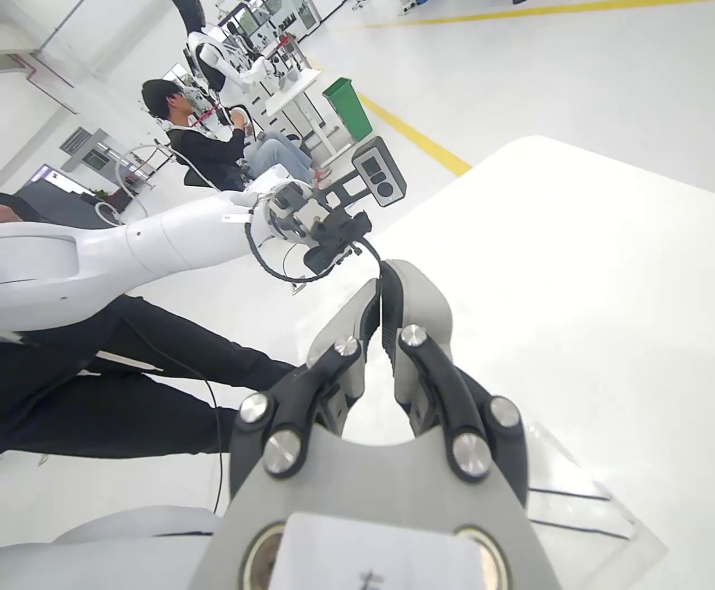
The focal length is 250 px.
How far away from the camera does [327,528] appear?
45 millimetres

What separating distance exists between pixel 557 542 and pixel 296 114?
329.4 cm

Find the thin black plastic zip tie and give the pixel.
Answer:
(374, 251)

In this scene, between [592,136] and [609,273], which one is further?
[592,136]

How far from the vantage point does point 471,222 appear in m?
0.430

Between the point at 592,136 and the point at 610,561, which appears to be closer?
the point at 610,561

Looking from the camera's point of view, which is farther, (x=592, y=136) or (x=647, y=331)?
(x=592, y=136)

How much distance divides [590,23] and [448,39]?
146.5cm

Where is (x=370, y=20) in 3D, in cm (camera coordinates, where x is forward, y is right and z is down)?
(442.4, -14.9, -453.6)

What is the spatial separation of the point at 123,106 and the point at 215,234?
670.1cm

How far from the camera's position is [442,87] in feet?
7.234

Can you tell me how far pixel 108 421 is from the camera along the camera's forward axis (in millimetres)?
524

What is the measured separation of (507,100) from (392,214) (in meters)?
1.109

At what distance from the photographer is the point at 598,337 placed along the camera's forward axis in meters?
0.264

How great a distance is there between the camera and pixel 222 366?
0.754m

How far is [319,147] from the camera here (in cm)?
281.4

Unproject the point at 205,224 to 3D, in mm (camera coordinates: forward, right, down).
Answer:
(305, -214, -63)

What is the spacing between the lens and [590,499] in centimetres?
20.9
